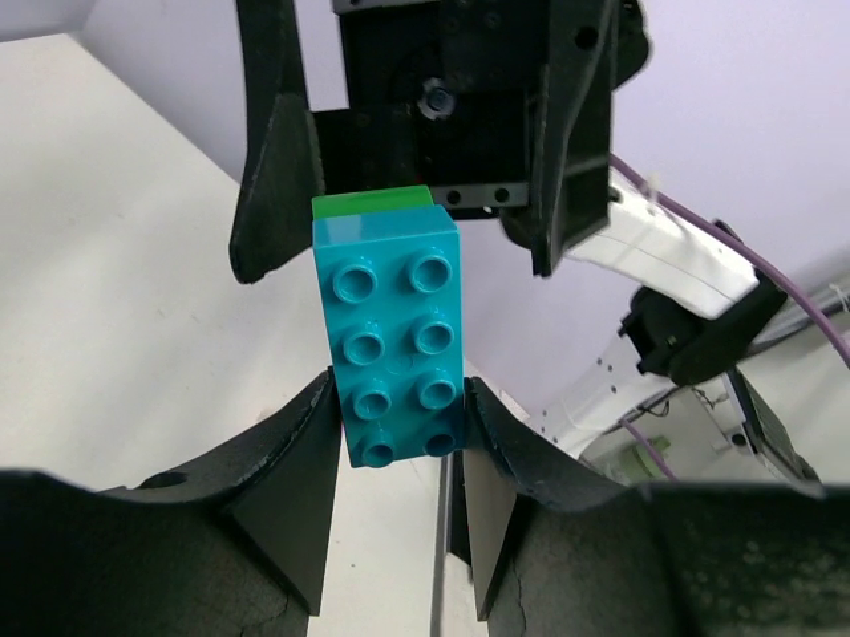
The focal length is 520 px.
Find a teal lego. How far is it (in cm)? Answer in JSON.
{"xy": [388, 266], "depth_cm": 10.9}
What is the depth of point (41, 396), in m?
0.381
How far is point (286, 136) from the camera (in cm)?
17.9
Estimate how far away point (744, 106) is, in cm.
66.1
